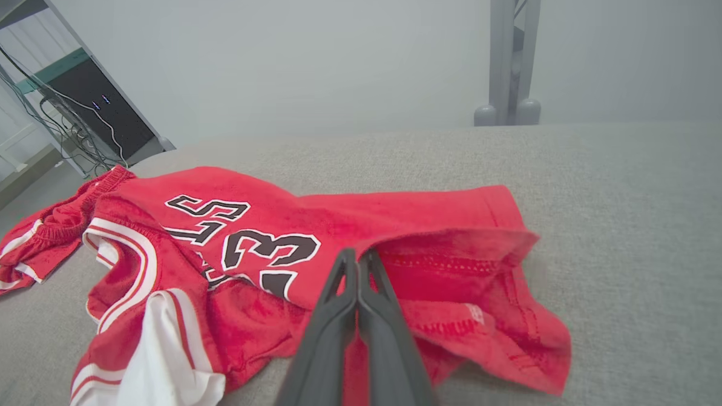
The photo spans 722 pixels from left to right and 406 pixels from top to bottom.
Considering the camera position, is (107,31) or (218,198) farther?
(107,31)

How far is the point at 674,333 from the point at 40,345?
473 mm

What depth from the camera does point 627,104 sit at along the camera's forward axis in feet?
1.615

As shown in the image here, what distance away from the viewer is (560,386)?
0.130 meters

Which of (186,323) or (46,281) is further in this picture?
(46,281)

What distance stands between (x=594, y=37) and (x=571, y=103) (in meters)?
0.104

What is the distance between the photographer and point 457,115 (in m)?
0.595

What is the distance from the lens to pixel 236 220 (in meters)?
0.243

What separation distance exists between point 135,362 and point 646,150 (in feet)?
1.233

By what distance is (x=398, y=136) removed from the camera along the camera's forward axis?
1.172 feet

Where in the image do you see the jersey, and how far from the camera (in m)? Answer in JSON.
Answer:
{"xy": [256, 229], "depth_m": 0.233}

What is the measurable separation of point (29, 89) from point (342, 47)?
4.413 feet

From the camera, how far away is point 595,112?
20.41 inches

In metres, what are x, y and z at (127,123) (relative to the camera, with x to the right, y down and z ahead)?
(-1.162, -0.398, 1.460)

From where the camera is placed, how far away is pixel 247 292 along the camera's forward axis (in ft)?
0.665

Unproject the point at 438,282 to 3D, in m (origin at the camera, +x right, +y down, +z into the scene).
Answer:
(0.038, 0.039, 0.144)

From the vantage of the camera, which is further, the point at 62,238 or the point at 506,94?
the point at 506,94

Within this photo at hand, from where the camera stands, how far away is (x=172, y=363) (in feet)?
0.449
